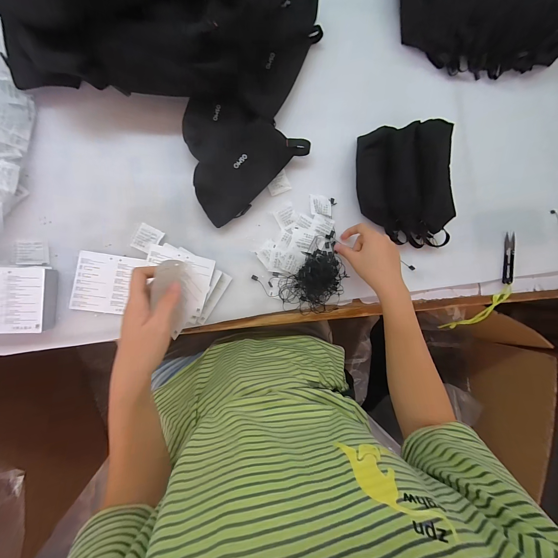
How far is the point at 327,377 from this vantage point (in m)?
0.403

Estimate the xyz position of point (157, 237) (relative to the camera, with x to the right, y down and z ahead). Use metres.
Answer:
(-0.196, -0.066, 0.407)

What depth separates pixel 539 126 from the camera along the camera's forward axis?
1.743 ft

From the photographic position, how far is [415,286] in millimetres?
478

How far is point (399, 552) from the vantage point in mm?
174

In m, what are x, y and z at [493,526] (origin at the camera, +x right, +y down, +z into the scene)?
(0.160, 0.185, 0.189)

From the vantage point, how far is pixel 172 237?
0.412 metres

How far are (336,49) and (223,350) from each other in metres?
0.606

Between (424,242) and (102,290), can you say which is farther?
(424,242)

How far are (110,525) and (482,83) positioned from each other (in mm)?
931

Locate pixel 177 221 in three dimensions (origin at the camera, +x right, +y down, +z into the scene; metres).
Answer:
(-0.167, -0.095, 0.417)

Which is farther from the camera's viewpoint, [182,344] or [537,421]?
[537,421]

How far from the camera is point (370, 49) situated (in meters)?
0.495

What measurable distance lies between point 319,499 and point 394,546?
5.9 cm

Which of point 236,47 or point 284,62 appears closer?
point 236,47

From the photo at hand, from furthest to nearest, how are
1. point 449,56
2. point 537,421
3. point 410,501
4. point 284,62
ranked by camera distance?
point 537,421 → point 449,56 → point 284,62 → point 410,501

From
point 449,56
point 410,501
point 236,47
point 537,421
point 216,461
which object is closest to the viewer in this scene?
point 410,501

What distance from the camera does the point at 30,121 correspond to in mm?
376

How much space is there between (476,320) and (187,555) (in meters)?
0.609

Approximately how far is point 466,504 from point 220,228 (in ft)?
1.412

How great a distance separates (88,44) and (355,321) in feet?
2.192

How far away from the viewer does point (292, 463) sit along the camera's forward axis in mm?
245

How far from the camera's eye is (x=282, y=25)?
0.420 meters
